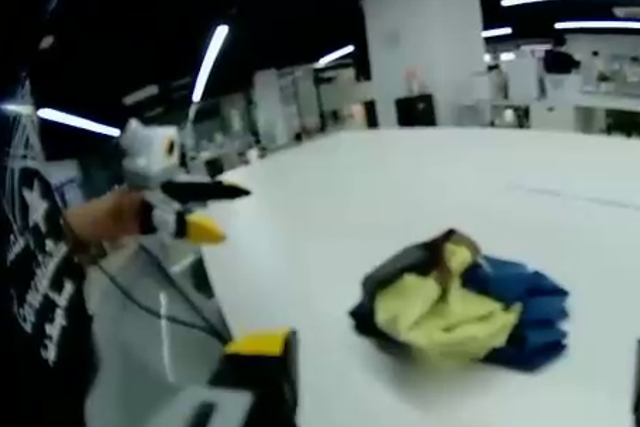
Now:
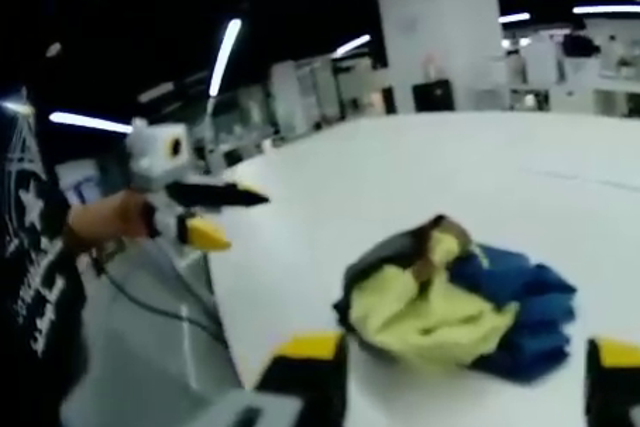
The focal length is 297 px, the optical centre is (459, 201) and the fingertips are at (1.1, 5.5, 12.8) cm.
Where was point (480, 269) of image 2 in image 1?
[487, 276]
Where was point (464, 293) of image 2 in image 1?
[477, 296]
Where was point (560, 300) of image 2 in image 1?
[554, 302]
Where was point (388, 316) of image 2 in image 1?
[417, 316]
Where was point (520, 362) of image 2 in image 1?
[524, 354]
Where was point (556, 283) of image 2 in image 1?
[551, 288]
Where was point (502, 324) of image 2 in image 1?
[509, 322]
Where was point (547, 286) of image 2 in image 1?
[544, 290]
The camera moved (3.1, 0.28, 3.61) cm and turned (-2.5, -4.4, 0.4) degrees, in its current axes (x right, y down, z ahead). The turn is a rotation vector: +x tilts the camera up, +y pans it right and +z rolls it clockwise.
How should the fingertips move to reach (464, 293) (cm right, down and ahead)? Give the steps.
Match in image 1: (477, 296)
Lens distortion: small
Without the rotation = (477, 296) rotated by (2.5, 4.4, -0.4) degrees = (500, 282)
Parallax in x = 500 - 464 = 36 px
Pixels from centre = 500 - 459 = 41 px
Depth = (focal length · move right - pixels from centre · move ahead) / parallax = (297 · 3.1 - 41 · 3.61) / 36 = (920.7 - 148.01) / 36 = 772.69 / 36 = 21.5 cm
Right of the camera ≈ 0.4 cm
Down from the camera ≈ 7.0 cm
Offset = (right, down, depth) - fingertips = (0.4, 7.0, 21.5) - (1.1, 5.5, 12.8) = (-0.7, 1.5, 8.7) cm
If I closed now, would that point be between the fingertips? no
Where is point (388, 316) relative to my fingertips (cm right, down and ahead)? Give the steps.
Match in image 1: (417, 316)
Lens distortion: small
Without the rotation = (417, 316) rotated by (2.5, 4.4, -0.4) degrees = (441, 301)
Parallax in x = 441 - 388 = 53 px
Pixels from centre = 441 - 459 = -18 px
Depth = (focal length · move right - pixels from centre · move ahead) / parallax = (297 · 3.1 - (-18) · 3.61) / 53 = (920.7 - (-64.98)) / 53 = 985.68 / 53 = 18.6 cm
Right of the camera ≈ -4.8 cm
Down from the camera ≈ 7.8 cm
Offset = (right, down, depth) - fingertips = (-4.8, 7.8, 18.6) - (1.1, 5.5, 12.8) = (-5.9, 2.3, 5.8) cm
If I closed now, would that point be between the fingertips? no
